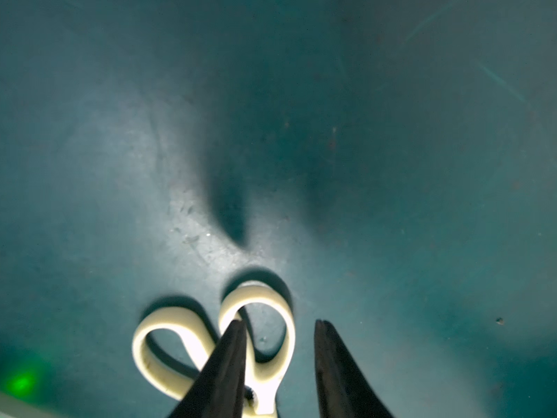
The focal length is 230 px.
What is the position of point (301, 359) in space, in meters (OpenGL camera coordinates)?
(0.015, -0.091, -0.153)

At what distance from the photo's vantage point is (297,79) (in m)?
0.088

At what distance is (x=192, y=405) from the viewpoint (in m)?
0.061

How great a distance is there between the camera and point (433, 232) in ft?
0.407

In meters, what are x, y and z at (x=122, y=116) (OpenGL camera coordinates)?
(-0.058, 0.032, -0.087)

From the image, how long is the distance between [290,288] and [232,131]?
8.1 centimetres

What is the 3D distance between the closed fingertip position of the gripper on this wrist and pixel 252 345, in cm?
5.6

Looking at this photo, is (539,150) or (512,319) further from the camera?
(512,319)

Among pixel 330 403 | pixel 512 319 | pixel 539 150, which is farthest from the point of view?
pixel 512 319

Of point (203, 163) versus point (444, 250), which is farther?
point (444, 250)

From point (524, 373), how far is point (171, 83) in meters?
0.313

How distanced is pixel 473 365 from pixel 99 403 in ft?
0.856

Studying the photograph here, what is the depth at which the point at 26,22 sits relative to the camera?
0.242ft

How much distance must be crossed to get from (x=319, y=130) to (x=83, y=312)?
0.141 metres

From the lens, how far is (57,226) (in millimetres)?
101

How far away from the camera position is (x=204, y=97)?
8.7 centimetres

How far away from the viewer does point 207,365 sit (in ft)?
0.241

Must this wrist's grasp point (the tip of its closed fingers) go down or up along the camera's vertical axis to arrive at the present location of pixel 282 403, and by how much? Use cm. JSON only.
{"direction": "down", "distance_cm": 8.1}

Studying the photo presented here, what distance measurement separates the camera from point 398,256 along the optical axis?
0.128m

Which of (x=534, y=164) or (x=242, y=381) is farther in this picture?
(x=534, y=164)

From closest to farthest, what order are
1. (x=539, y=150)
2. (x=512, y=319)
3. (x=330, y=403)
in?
(x=330, y=403), (x=539, y=150), (x=512, y=319)

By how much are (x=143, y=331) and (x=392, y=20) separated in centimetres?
16.5

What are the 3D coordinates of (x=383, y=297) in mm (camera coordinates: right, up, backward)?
(63, -49, -139)

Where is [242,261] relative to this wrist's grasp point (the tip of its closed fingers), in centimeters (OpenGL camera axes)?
(-1.9, 2.4, -2.1)

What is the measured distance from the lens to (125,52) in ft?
0.260

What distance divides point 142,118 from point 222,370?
3.36 inches

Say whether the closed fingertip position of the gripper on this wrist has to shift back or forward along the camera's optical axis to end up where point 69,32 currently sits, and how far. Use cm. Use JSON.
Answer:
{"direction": "back", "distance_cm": 2.1}
